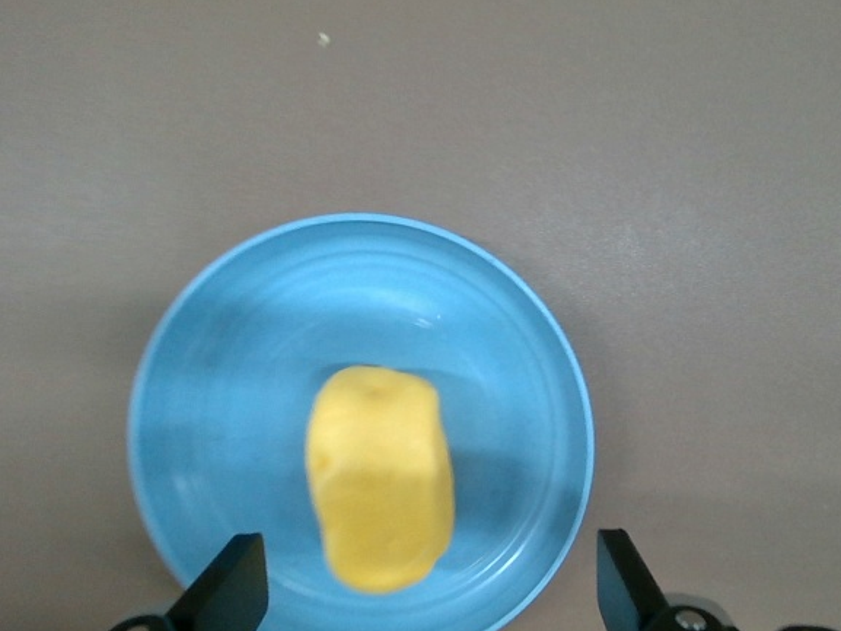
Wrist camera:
In the plane at right angles to the fingers, the tool must move to align with the potato by 23 millimetres left and 2 millimetres up.
To aim the arm at the plate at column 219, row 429, jog it 103 millimetres left and 10 millimetres up.
To be level with the plate, the gripper must still advance 96 millimetres.
The scene depth at the potato is 217 millimetres.
